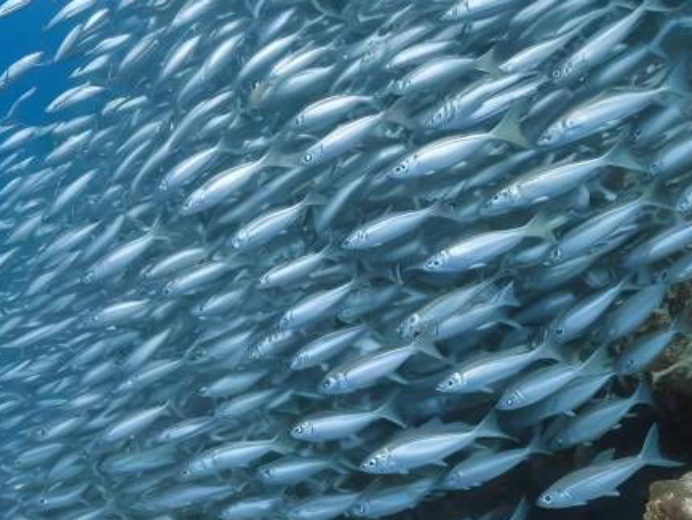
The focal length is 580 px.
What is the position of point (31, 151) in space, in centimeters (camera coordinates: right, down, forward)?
(-776, -267, 1359)

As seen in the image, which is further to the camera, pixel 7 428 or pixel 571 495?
pixel 7 428

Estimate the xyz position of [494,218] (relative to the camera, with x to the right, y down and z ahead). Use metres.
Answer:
(1.55, -0.43, 6.32)

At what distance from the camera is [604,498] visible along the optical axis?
577cm

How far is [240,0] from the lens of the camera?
26.2 ft

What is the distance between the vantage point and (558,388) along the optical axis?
4367 mm

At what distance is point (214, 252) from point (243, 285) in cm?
54

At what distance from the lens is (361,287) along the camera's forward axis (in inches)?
229

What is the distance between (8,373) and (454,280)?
8.95 m

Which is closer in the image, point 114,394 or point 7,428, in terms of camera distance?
point 114,394

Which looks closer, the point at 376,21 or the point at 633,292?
the point at 633,292

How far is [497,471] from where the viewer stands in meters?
4.42

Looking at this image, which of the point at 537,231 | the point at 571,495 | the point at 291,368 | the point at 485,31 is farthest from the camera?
the point at 485,31

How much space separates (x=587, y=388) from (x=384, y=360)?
1515 millimetres

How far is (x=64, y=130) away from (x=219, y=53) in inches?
186

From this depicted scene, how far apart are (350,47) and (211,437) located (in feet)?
16.2

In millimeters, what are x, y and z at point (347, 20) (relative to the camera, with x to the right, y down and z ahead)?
(-7, -3031, 7468)

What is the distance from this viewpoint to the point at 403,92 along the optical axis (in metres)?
5.70

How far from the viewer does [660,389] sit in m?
4.62

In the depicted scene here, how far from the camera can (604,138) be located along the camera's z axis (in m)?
6.78

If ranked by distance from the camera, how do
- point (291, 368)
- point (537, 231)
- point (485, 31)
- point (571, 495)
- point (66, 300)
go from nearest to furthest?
point (571, 495)
point (537, 231)
point (291, 368)
point (485, 31)
point (66, 300)

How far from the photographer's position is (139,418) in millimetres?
6530

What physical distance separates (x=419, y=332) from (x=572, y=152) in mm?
2934
